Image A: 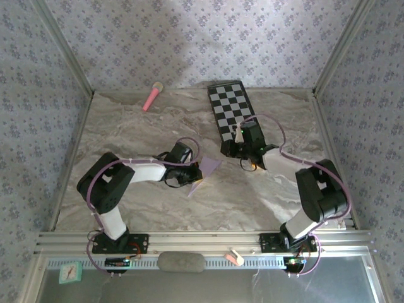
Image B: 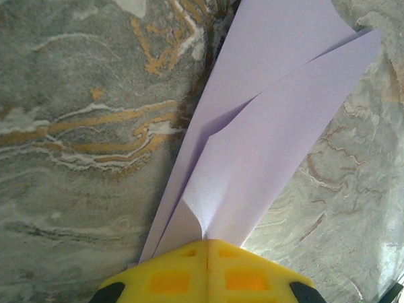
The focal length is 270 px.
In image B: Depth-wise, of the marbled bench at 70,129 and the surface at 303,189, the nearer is the marbled bench at 70,129.
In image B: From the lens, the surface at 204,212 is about 0.09 meters away.
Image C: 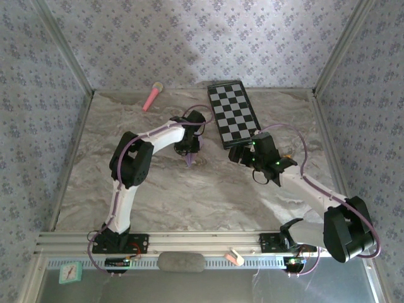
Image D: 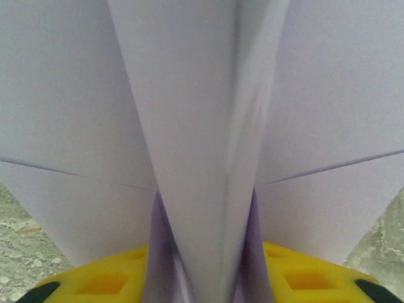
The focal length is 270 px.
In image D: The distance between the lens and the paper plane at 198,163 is 0.07 meters.
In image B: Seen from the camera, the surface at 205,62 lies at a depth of 0.07 meters.
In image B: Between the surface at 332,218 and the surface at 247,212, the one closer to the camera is the surface at 247,212.
